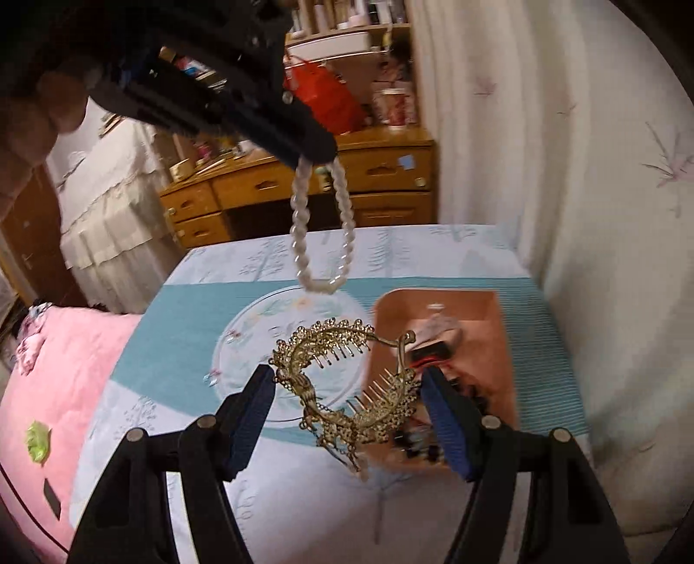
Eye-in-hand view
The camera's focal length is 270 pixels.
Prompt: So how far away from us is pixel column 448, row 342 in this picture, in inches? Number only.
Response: 9.9

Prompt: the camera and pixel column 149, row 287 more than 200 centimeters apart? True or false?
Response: False.

